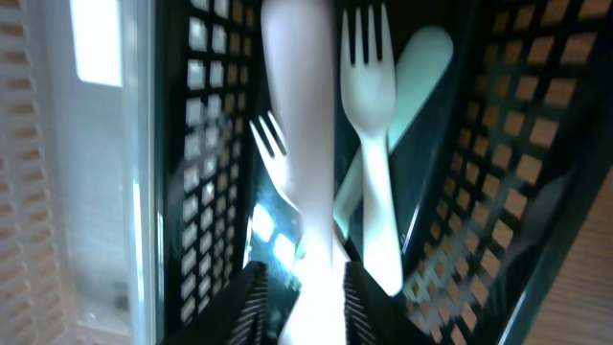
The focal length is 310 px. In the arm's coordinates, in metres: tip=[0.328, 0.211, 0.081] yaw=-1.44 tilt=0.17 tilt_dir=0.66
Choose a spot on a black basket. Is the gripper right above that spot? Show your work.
Black basket: pixel (501, 159)
Going straight down, the gripper lands at: (314, 207)
Offset right in the image ≈ 0.071 m
Offset up in the image ≈ 0.032 m
Image right, in the arm's axes = (cos(yaw), sin(yaw)) = (cos(-1.44), sin(-1.44)) = (0.130, -0.991)
Image up, in the arm's axes = (-sin(yaw), cos(yaw)) = (0.991, 0.130)
Move = offset right × image right + offset up × image up = 0.071 × (0.130, -0.991) + 0.032 × (0.991, 0.130) = (0.041, -0.066) m
Goal = tip + move = (0.328, 0.211) + (0.041, -0.066) = (0.369, 0.145) m
Distance to move = √(0.041² + (-0.066)²) = 0.078 m
Lined up (within 0.02 m)? 0.078 ≥ 0.02, so no
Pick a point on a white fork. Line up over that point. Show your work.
White fork: pixel (367, 78)
Going straight down, the gripper lands at: (314, 207)
Offset right in the image ≈ 0.022 m
Offset up in the image ≈ 0.062 m
Image right, in the arm's axes = (cos(yaw), sin(yaw)) = (cos(-1.44), sin(-1.44)) = (0.130, -0.991)
Image up, in the arm's axes = (-sin(yaw), cos(yaw)) = (0.991, 0.130)
Move = offset right × image right + offset up × image up = 0.022 × (0.130, -0.991) + 0.062 × (0.991, 0.130) = (0.064, -0.014) m
Goal = tip + move = (0.328, 0.211) + (0.064, -0.014) = (0.392, 0.197) m
Distance to move = √(0.064² + (-0.014)²) = 0.066 m
Lined up to begin with (within 0.02 m)? 0.066 ≥ 0.02, so no
